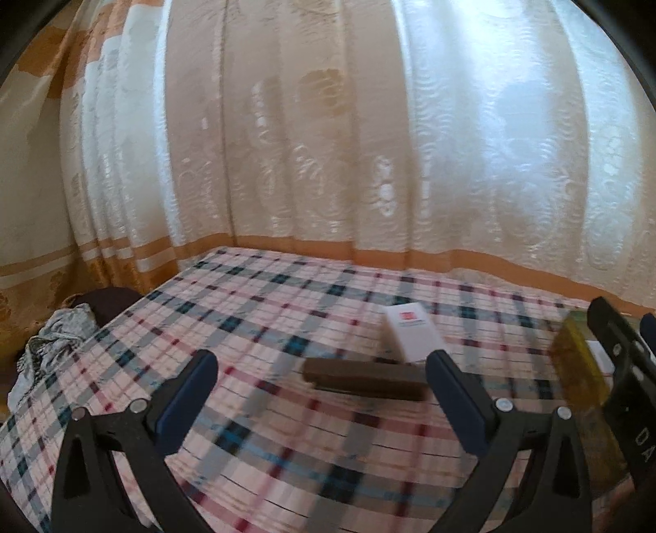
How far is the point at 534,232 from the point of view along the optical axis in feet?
0.830

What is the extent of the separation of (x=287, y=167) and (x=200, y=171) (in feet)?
0.569

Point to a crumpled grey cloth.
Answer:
(53, 340)

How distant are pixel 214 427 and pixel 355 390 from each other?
114 millimetres

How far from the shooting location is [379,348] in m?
0.228

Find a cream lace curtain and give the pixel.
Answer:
(369, 143)

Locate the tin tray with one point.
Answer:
[578, 369]

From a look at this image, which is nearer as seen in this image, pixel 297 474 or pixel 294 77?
pixel 297 474

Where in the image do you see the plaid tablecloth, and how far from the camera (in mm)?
(254, 311), 287 mm

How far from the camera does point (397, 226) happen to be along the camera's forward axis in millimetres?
329

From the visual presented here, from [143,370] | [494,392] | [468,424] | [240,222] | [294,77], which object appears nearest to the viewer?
[468,424]

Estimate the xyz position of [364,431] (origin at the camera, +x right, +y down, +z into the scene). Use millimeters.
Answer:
(31, 108, 154)

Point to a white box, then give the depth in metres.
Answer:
(412,334), 0.204 metres

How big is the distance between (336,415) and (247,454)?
0.072 metres

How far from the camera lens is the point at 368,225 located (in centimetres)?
34.7

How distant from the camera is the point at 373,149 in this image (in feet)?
0.920

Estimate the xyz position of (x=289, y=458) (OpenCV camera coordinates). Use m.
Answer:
(-0.021, 0.120, 0.137)

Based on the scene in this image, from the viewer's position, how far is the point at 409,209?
0.311 metres

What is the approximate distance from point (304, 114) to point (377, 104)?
10.7cm

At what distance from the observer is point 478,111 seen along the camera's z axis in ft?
0.749

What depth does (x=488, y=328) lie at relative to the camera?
0.236 meters

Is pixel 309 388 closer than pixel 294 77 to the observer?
Yes

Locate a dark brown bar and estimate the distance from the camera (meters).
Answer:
(364, 379), 0.171 meters
